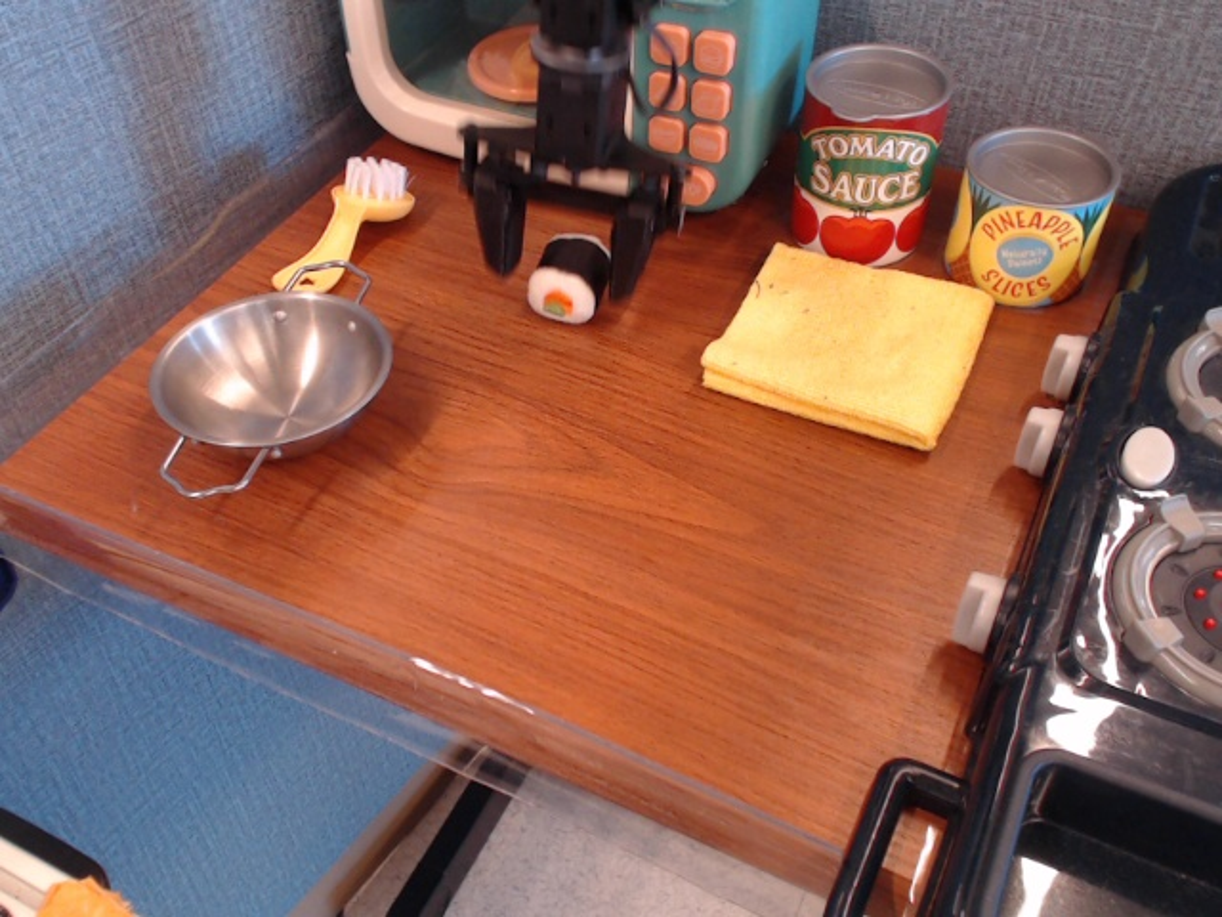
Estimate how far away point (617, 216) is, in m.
0.498
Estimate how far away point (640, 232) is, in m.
0.496
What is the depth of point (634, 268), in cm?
50.9
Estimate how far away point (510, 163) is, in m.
0.516
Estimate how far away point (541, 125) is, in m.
0.480
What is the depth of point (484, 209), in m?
0.509
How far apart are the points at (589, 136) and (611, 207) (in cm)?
3.6
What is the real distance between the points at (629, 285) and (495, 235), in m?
0.064
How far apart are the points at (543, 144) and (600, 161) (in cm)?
2.5
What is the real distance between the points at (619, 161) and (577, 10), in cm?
6.5
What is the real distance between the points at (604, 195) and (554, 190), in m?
0.022
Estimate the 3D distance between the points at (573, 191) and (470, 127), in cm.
5.2
